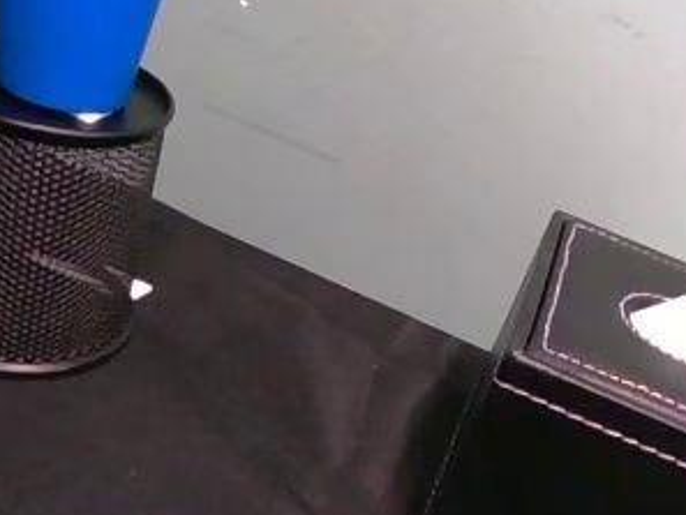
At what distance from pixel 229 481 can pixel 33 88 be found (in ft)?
0.472

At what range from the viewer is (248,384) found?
0.355m

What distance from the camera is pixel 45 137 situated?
10.92 inches

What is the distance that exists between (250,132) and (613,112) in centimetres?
28.2

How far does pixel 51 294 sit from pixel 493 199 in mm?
434

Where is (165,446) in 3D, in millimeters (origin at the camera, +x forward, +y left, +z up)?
(312, 61, -65)

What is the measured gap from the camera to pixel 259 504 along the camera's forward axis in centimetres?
30.0

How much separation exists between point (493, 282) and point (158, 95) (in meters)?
0.432

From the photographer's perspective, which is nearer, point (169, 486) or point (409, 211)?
point (169, 486)

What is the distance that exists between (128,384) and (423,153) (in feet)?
1.325

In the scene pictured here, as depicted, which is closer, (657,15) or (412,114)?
(657,15)

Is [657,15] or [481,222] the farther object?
[481,222]

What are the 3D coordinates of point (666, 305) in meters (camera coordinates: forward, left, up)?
(0.294, -0.105, -0.016)

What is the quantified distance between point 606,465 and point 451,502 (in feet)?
0.160

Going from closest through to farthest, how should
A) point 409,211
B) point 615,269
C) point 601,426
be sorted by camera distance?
point 601,426, point 615,269, point 409,211

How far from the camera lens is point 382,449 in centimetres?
34.5

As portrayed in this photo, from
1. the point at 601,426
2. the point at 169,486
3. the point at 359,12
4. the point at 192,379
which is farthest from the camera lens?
the point at 359,12

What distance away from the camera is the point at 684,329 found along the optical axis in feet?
0.930

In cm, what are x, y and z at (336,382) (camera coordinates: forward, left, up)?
(37.4, 0.3, -5.1)

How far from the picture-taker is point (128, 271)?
337 millimetres

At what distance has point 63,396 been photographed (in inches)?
12.56

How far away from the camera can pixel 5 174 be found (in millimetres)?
283

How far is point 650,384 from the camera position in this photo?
0.256m
